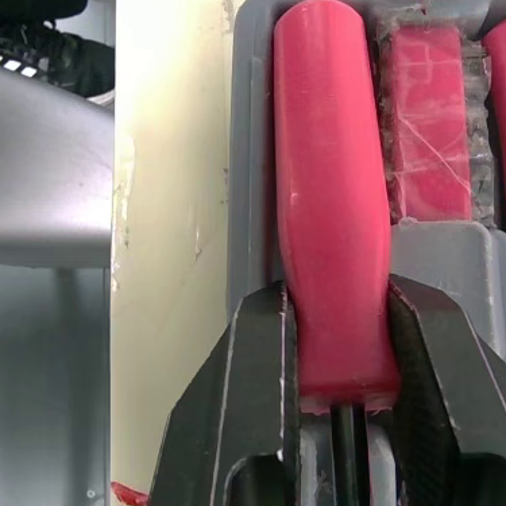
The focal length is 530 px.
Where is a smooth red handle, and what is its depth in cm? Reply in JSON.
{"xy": [332, 203], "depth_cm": 9.1}
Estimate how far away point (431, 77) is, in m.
0.112
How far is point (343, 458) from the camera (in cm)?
8.1
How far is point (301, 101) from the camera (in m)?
0.100
